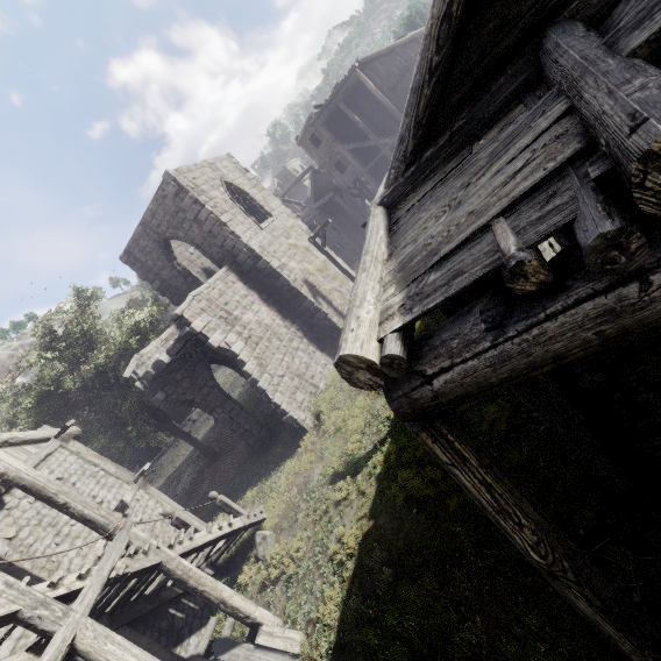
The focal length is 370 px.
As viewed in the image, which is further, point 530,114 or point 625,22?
point 530,114

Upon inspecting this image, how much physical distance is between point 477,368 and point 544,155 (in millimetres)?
1428

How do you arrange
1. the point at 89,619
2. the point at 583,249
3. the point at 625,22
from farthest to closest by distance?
the point at 89,619, the point at 625,22, the point at 583,249

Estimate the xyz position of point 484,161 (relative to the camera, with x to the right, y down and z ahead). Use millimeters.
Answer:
(1235, -1364, 2951)

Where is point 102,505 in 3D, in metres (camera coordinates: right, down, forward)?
(-6.88, 5.26, 11.38)

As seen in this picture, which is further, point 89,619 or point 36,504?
point 36,504

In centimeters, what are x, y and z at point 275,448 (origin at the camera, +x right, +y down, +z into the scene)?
(-235, 495, 1591)

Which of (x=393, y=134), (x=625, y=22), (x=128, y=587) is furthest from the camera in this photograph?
(x=393, y=134)

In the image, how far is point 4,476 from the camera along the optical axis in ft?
24.5

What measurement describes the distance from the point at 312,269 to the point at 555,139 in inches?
693

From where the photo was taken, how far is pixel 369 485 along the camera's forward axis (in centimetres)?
1019

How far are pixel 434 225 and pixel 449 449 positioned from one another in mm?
1921

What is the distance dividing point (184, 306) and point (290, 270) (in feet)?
19.0

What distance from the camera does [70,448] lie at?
12317mm

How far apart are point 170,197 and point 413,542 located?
16.2 meters

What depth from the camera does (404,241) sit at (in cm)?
359

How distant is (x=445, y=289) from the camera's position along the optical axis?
2595 millimetres

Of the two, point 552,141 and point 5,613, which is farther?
point 5,613

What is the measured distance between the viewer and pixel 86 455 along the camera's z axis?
1250cm

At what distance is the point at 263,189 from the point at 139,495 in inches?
644

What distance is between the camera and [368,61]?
26676 mm

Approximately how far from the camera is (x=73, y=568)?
922 cm

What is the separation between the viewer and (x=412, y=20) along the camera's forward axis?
122 feet
